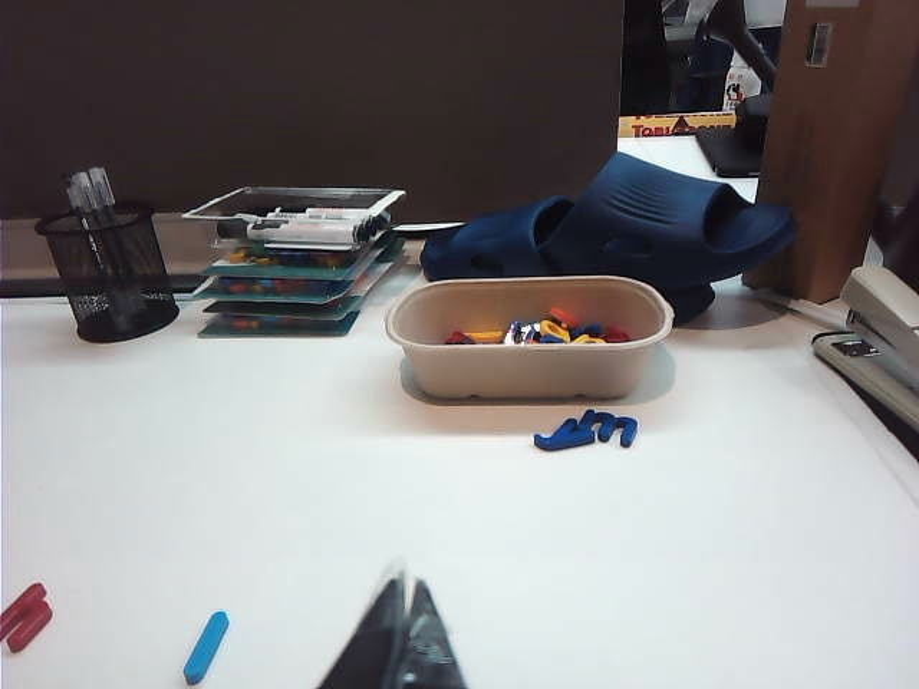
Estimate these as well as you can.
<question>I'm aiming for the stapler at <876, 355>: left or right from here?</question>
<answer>right</answer>
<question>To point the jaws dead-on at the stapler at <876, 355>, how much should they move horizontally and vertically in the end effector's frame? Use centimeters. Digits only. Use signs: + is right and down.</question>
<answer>26.9, 14.9</answer>
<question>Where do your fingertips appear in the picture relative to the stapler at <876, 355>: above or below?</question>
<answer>below</answer>
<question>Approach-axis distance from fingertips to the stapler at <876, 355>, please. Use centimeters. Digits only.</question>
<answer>30.3</answer>
